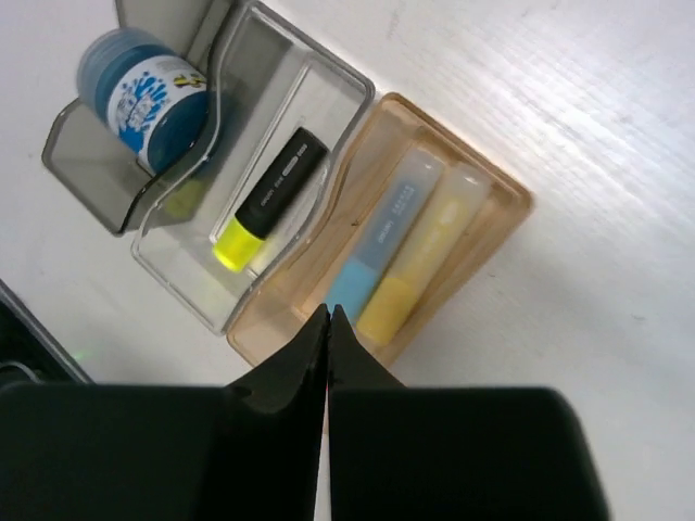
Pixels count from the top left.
> Determine if the light-blue marker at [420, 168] is positioned left of the end effector.
No
> How much approach distance remains between the fingertips and the tan tray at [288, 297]?
Approx. 0.084 m
> What distance is the yellow-ended highlighter at [459, 195] from the robot's fingertips?
Approx. 0.127 m
